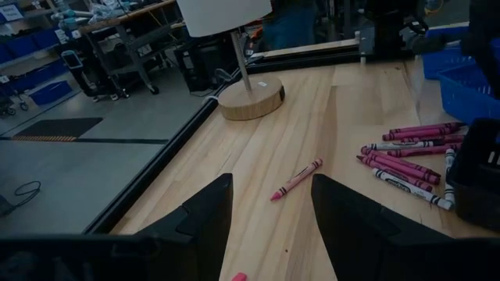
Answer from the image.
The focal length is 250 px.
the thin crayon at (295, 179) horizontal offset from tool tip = right 46 millimeters
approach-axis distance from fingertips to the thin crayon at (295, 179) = 193 millimeters
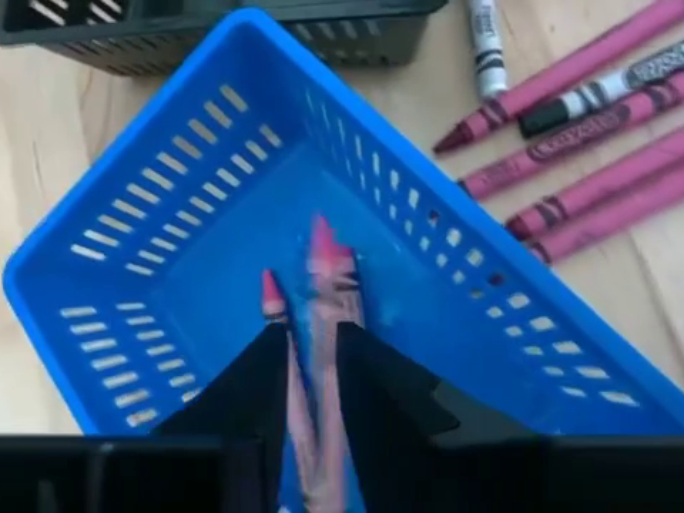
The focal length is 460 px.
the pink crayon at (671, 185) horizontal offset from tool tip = right 100 millimeters
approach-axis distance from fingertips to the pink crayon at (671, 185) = 31 millimeters
